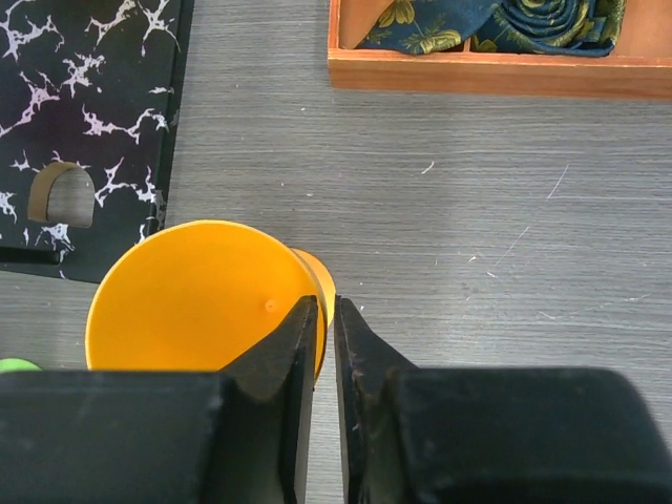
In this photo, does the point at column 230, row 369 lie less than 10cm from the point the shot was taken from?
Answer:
Yes.
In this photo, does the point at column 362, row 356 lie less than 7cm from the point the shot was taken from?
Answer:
No.
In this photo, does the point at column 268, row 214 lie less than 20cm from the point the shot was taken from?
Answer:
No.
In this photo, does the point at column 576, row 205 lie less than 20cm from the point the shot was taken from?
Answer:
No.
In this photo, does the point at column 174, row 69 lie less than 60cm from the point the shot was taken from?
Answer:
Yes.
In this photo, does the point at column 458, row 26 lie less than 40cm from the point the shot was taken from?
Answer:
Yes.
